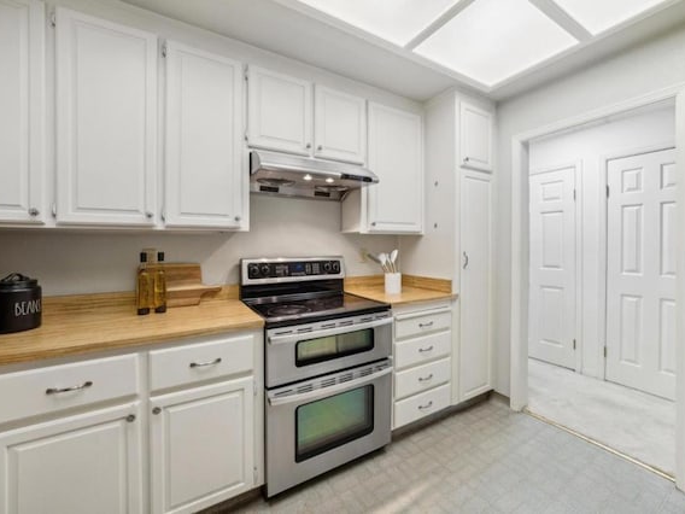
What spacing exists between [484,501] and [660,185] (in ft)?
9.33

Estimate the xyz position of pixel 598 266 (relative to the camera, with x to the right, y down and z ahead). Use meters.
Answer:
(2.45, 0.08, 2.95)

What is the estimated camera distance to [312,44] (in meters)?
1.87

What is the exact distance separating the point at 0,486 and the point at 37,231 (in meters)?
1.13

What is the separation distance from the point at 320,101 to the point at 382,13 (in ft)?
2.01

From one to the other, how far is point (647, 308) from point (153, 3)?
409 cm

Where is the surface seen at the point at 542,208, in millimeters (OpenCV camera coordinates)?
(2178, -534, 3380)

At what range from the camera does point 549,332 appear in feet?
11.0

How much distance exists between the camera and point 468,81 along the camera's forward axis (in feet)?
7.37

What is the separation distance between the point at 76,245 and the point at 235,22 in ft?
4.81

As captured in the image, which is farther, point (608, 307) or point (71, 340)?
point (608, 307)

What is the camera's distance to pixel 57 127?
1461 mm

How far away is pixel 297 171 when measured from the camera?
6.15 feet

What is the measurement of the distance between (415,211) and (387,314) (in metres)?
0.98

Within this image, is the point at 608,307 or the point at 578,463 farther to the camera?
the point at 608,307

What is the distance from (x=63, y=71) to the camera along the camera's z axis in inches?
57.5

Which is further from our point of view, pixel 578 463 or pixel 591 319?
pixel 591 319

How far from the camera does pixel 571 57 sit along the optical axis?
1923 mm

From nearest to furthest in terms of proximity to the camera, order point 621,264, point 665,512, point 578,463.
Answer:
point 665,512
point 578,463
point 621,264

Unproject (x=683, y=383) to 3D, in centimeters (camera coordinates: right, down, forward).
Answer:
(180, 66, 161)

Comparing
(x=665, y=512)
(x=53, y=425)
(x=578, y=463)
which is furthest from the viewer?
(x=578, y=463)

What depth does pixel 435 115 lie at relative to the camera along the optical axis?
251cm

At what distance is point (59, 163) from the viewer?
4.83ft
